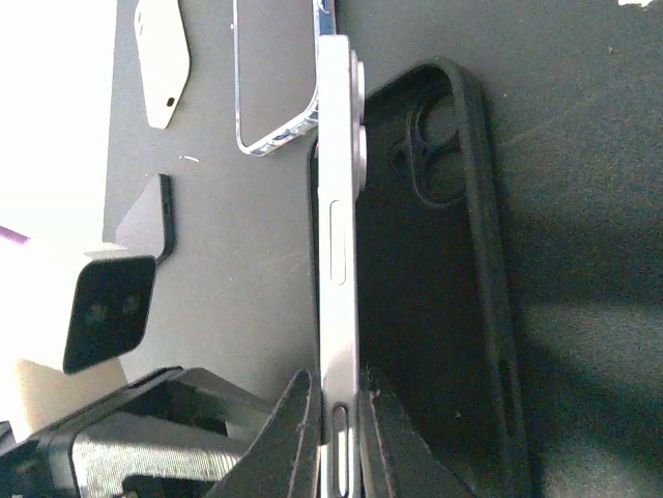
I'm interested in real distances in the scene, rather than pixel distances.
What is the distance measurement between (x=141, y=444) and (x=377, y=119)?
0.446 ft

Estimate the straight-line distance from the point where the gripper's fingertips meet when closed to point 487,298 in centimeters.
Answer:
4.6

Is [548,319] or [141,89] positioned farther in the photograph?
[141,89]

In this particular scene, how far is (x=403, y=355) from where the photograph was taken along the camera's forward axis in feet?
0.44

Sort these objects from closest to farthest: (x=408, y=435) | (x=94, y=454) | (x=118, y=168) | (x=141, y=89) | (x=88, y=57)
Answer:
(x=408, y=435)
(x=94, y=454)
(x=141, y=89)
(x=118, y=168)
(x=88, y=57)

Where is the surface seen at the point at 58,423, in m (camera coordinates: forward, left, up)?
(0.142, 0.095, -0.062)

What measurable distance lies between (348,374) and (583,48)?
95 millimetres

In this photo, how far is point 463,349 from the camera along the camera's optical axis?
11.8 cm

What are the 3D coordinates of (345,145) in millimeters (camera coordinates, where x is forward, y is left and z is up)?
(87, -4, 22)

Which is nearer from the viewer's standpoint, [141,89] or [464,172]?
[464,172]

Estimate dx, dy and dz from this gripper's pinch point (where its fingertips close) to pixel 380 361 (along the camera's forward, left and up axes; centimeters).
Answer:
(4.7, -1.6, -0.6)

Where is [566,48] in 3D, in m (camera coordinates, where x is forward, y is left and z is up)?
(0.100, -0.060, 0.050)

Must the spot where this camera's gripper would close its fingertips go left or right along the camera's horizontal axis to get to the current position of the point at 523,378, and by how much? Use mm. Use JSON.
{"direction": "right", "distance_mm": 49}

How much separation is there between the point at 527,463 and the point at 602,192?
70 millimetres

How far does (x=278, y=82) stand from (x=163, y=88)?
0.19 m

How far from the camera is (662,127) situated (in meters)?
0.09

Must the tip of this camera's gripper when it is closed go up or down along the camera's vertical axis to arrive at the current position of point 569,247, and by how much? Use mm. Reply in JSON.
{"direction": "up", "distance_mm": 34}

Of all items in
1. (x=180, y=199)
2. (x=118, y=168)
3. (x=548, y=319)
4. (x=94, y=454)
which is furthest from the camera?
(x=118, y=168)

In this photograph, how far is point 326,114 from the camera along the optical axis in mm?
89

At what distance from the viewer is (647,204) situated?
0.09 metres

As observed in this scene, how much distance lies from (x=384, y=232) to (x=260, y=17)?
0.463ft

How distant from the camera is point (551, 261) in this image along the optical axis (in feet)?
0.33

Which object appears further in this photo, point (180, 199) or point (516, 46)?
point (180, 199)

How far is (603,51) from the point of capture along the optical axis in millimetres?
94

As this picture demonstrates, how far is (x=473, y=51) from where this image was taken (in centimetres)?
12.0

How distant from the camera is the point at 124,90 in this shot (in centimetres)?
48.3

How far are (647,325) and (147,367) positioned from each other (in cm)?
37.8
